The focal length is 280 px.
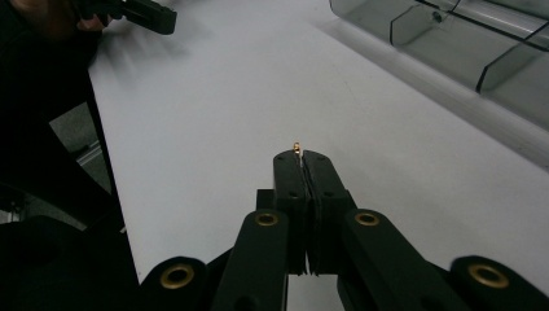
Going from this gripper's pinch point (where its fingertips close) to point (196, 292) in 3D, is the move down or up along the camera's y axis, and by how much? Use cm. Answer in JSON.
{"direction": "down", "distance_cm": 1.9}

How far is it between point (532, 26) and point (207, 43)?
232 millimetres

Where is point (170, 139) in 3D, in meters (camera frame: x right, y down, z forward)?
(-0.075, -0.012, 0.204)

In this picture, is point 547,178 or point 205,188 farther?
point 205,188

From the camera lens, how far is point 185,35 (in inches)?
11.01

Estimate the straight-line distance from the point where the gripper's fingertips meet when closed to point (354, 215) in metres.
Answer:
0.044

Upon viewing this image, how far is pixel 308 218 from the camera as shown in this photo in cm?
8.2

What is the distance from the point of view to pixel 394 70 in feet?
0.580

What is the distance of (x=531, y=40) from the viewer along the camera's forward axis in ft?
0.469

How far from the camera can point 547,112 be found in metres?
0.134

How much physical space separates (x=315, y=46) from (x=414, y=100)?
3.46 inches

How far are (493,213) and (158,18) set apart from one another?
10.46 inches

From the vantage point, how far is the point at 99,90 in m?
0.274

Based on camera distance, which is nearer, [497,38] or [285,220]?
[285,220]

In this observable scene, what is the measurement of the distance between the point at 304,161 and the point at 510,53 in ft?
0.423

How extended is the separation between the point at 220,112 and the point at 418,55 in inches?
5.35

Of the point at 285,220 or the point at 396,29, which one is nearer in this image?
the point at 285,220

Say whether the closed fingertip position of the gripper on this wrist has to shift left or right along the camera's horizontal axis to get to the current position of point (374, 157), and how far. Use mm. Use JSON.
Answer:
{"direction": "right", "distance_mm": 45}

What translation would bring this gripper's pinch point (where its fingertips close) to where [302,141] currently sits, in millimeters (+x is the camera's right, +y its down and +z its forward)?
(8, -14, 56)

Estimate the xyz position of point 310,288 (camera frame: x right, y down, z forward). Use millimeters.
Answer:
(16, 59, 124)

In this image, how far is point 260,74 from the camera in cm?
21.3

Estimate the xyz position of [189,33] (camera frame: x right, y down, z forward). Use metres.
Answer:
(-0.084, -0.122, 0.281)

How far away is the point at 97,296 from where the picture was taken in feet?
0.610

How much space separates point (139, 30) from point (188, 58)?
0.114 metres

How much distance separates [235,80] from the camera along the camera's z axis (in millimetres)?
218

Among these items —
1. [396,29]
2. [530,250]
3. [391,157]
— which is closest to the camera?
[530,250]

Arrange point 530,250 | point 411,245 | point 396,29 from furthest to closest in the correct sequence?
point 396,29 > point 530,250 > point 411,245
